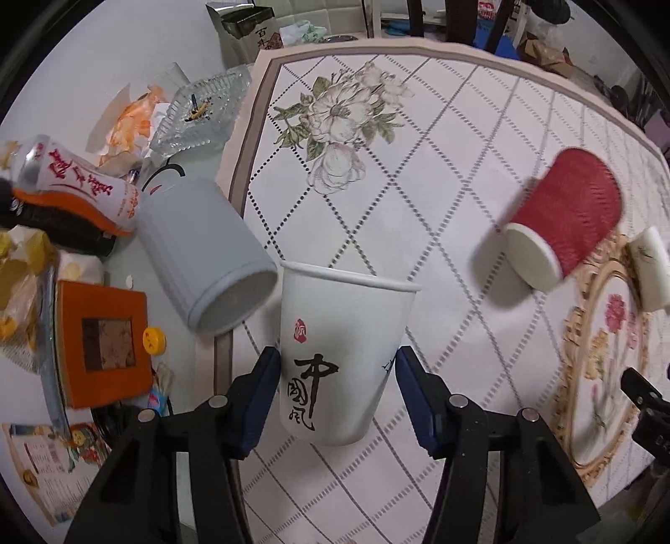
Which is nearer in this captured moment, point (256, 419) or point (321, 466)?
point (256, 419)

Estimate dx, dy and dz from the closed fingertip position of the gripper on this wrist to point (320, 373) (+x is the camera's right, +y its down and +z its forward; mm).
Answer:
(-6, 1, -32)

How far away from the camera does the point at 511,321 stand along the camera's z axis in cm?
17.7

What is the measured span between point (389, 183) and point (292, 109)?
0.14 metres

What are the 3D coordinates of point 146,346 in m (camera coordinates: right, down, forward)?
(-0.205, 0.068, 0.214)

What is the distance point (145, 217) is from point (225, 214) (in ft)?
0.22

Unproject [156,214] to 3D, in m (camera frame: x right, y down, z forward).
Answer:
(-0.128, -0.049, 0.145)

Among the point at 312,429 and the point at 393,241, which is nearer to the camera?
the point at 312,429

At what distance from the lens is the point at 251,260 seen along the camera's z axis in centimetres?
15.2

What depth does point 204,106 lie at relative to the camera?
248 mm

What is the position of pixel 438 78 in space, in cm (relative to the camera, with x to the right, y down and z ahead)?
(12.1, -24.5, 21.5)

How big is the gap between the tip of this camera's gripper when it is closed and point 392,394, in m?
0.09

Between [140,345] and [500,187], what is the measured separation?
40.0cm

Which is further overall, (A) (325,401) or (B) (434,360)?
(B) (434,360)

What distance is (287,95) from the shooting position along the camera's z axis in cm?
23.9

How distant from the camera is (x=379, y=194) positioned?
207 millimetres

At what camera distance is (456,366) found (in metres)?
0.18

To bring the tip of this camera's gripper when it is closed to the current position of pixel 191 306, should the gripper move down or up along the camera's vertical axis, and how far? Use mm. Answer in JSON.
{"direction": "up", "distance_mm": 21}

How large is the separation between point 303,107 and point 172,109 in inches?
7.88

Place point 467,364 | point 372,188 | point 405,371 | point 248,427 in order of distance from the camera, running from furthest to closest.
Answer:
1. point 372,188
2. point 467,364
3. point 405,371
4. point 248,427

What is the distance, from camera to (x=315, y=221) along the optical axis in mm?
212

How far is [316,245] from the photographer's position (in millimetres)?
209

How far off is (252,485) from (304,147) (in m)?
0.34

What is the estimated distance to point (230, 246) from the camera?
149 millimetres

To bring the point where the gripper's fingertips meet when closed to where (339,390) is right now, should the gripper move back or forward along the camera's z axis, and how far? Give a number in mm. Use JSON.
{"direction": "back", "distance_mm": 30}

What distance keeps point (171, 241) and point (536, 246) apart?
240mm

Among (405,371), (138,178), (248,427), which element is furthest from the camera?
(138,178)
